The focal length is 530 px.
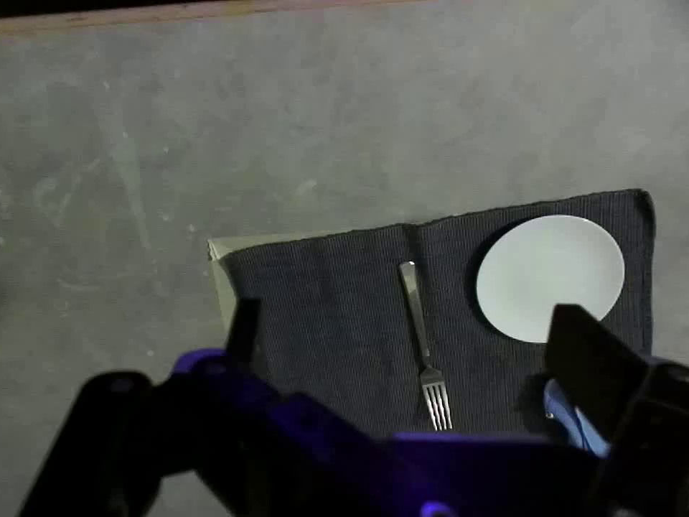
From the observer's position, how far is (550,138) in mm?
503

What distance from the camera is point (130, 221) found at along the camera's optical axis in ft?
1.795

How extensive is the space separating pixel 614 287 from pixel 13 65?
2.062ft

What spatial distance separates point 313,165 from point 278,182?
1.53 inches

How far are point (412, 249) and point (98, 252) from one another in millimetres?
338

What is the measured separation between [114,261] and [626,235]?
53.0 cm

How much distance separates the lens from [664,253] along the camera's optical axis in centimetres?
54.4

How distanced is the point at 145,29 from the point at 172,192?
15.5cm

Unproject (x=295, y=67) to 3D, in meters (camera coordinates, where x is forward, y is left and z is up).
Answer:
(0.484, 0.046, 0.176)

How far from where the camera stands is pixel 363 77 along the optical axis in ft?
1.596

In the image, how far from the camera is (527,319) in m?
0.557

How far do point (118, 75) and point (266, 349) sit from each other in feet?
1.061

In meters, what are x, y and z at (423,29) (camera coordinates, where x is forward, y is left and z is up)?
(0.470, -0.069, 0.202)

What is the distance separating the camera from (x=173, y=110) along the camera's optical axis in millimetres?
502

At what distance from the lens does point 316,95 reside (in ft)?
1.619

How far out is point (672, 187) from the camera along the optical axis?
518 millimetres

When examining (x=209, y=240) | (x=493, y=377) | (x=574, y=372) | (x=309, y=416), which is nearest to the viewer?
(x=309, y=416)

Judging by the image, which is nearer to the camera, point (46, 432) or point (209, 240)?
point (209, 240)

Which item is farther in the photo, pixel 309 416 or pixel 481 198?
pixel 481 198

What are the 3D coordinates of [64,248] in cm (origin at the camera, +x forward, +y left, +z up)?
(56.1, 30.8, 1.1)

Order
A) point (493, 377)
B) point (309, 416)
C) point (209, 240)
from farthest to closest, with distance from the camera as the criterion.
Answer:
1. point (493, 377)
2. point (209, 240)
3. point (309, 416)

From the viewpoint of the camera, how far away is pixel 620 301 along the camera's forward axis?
56.1 centimetres

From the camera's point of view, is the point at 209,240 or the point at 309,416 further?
the point at 209,240
